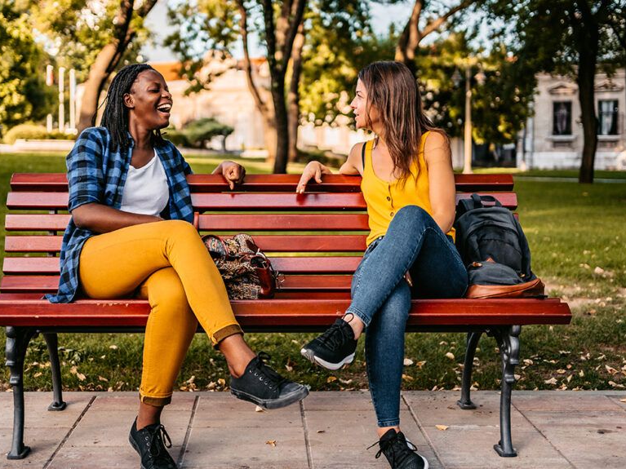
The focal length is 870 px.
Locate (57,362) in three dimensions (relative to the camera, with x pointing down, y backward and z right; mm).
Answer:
(619, -4148, -1234)

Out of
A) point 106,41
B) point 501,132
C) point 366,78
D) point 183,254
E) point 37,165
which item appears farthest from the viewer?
point 501,132

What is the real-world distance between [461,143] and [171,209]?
44760 millimetres

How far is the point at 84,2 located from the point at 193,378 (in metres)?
11.5

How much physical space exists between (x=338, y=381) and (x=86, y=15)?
11.8 metres

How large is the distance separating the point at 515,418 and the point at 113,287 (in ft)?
6.41

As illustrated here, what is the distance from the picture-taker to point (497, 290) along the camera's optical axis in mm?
3571

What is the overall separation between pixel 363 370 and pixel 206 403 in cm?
112

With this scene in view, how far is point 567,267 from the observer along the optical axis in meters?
8.65

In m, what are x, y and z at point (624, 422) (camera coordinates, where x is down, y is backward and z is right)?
(0.86, -4.03, 1.42)

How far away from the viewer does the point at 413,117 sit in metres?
3.91

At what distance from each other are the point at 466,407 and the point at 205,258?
1.65 meters

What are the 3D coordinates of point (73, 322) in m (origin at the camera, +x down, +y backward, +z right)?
(0.35, -3.37, -0.94)

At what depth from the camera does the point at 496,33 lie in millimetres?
22493

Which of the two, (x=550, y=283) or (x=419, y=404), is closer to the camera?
(x=419, y=404)

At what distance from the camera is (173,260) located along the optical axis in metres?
3.34

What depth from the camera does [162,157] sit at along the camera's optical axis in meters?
4.01

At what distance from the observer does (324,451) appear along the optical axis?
3597 mm

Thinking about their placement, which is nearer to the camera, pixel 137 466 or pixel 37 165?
pixel 137 466

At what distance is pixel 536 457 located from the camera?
3.57 meters

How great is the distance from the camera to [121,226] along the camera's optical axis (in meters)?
3.59

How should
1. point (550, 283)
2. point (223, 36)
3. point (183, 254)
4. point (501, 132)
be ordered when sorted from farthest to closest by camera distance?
point (501, 132) → point (223, 36) → point (550, 283) → point (183, 254)
